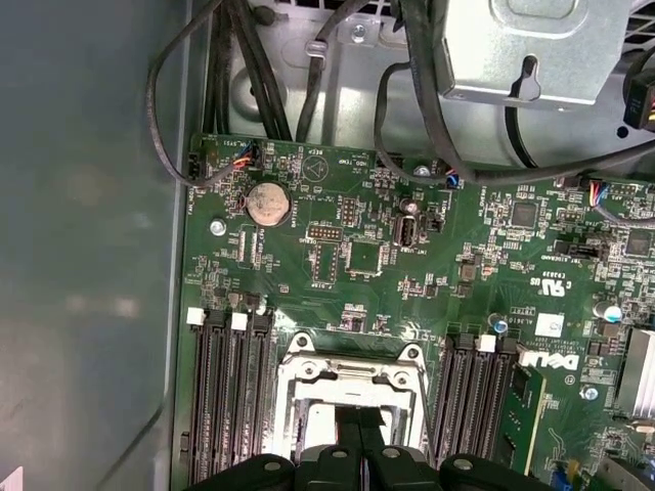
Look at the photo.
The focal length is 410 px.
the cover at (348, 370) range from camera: 7.8 inches
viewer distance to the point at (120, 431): 6.2 inches
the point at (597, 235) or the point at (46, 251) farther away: the point at (597, 235)
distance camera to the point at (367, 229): 7.7 inches
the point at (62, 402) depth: 4.7 inches
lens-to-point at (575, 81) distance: 4.3 inches
